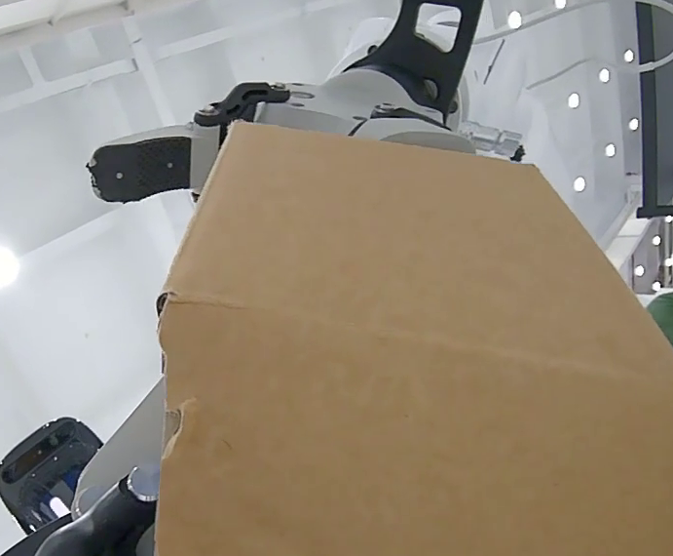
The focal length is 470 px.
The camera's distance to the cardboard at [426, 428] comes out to 0.06 metres.
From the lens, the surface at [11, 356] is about 2.63 metres away.
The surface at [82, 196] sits 2.95 metres from the camera.
